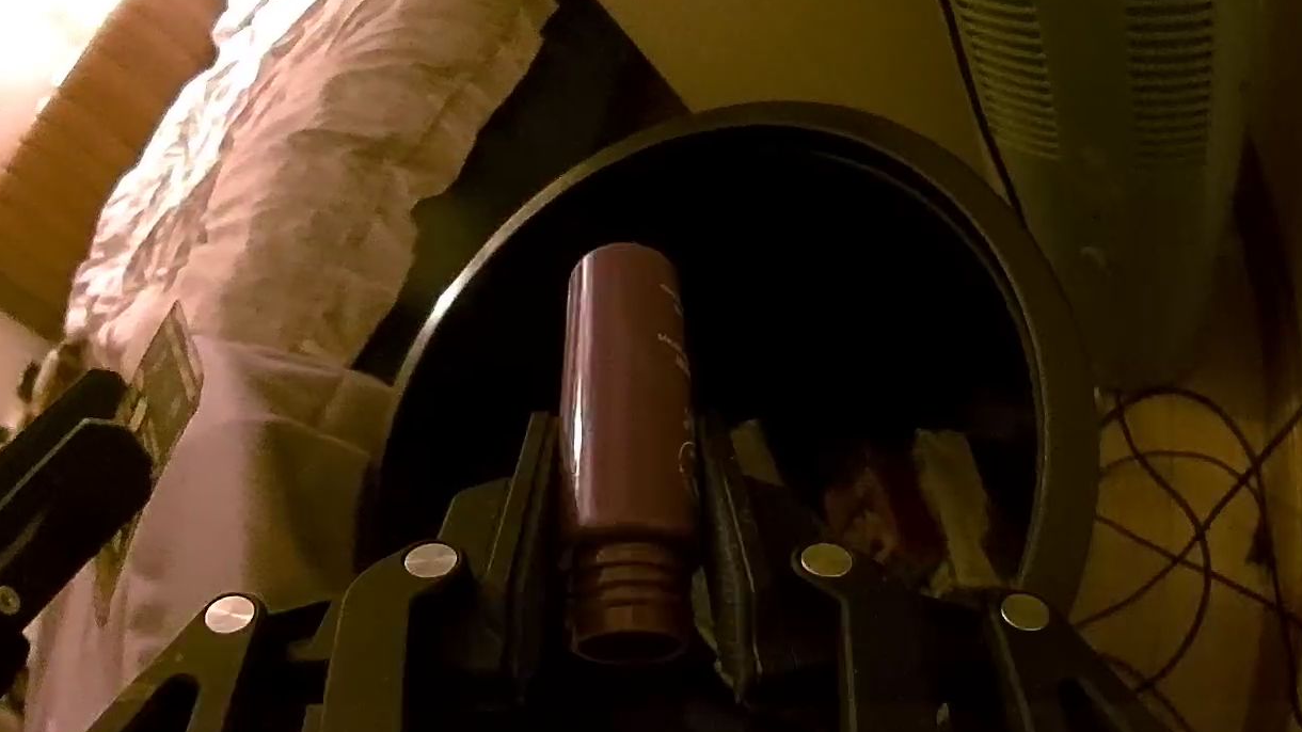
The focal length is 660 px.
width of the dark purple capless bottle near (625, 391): 2.2 centimeters.
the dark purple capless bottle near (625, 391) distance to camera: 11.5 centimeters.
